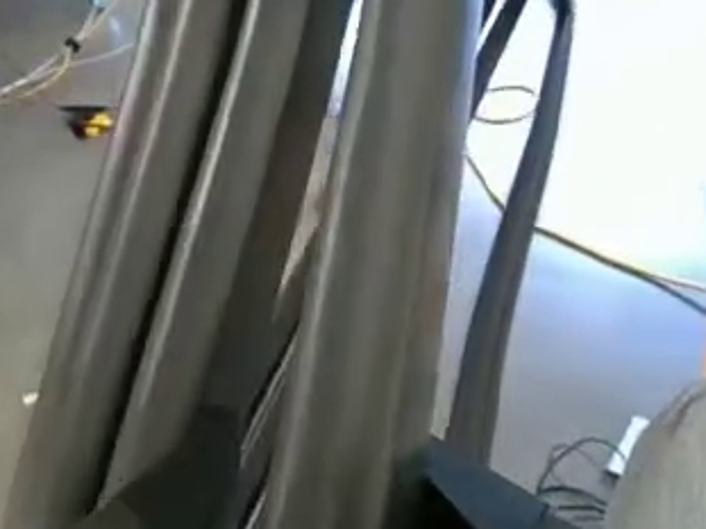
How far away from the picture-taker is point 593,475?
145.0 centimetres

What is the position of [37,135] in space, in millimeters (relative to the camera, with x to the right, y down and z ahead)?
(-1173, -486, 2621)

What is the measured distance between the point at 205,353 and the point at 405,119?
3.9 cm

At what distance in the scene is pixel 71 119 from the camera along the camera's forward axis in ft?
8.627

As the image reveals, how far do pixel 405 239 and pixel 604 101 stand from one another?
2285 millimetres

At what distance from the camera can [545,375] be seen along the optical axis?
5.335 ft

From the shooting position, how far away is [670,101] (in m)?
2.168

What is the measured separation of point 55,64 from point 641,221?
2.283 meters

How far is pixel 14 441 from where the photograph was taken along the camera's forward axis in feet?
5.439

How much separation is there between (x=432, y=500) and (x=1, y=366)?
2.013m

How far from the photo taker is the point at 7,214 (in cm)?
231.1

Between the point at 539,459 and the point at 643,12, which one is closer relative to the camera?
the point at 539,459

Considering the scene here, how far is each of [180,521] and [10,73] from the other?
332.1 centimetres

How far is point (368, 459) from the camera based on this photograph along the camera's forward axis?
2.97 inches

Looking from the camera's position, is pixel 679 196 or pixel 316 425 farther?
pixel 679 196

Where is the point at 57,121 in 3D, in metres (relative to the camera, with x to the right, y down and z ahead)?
(-1.106, -0.540, 2.657)

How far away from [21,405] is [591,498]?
1.314 metres

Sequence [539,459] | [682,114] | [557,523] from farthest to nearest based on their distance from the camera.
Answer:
[682,114] → [539,459] → [557,523]

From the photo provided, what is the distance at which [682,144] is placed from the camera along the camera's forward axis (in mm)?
2043

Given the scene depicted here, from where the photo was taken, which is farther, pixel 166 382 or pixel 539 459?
pixel 539 459

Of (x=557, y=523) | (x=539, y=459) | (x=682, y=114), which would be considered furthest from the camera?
(x=682, y=114)

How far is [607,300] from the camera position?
5.725ft

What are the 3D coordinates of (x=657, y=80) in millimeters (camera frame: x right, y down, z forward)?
(833, -509, 2239)
